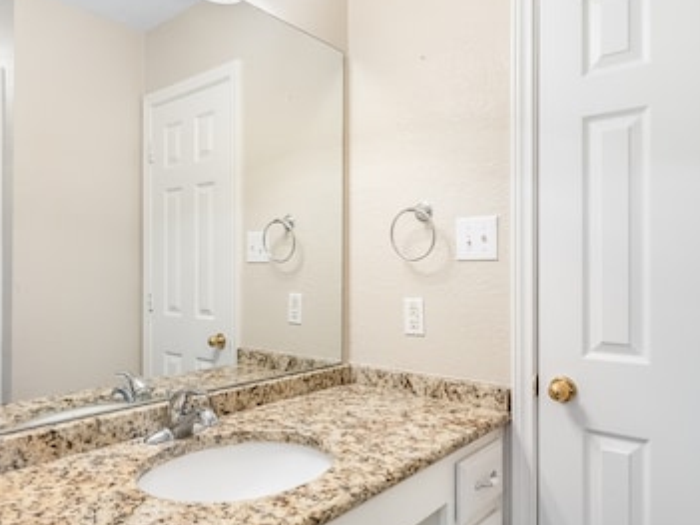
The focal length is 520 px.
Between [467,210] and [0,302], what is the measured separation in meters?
1.20

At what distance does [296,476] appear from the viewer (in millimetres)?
1204

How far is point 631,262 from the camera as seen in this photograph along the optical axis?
132cm

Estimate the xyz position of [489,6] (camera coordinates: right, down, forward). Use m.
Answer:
(0.39, -0.72, 1.53)

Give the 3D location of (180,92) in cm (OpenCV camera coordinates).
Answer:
(-45, -45, 136)

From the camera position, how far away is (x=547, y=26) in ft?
4.69

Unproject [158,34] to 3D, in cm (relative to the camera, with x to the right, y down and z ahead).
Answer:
(-49, -57, 130)

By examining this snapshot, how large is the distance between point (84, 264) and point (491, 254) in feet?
3.49

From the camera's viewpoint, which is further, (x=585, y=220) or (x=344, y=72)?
(x=344, y=72)

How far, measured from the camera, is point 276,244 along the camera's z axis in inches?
65.5

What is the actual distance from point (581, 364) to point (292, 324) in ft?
2.76

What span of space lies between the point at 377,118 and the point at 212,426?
1089 millimetres

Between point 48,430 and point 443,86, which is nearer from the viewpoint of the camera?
point 48,430

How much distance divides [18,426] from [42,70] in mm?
745

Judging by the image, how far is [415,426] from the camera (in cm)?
132

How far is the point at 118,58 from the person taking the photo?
4.04 feet

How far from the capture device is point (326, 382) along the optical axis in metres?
1.70

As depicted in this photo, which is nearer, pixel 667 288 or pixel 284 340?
pixel 667 288

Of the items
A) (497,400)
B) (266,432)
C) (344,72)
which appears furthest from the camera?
(344,72)

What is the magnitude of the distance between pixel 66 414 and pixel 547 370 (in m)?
1.18

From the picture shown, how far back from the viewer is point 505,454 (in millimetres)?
1466

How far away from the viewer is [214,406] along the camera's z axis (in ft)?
4.46

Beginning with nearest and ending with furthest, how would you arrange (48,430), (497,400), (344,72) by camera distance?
1. (48,430)
2. (497,400)
3. (344,72)
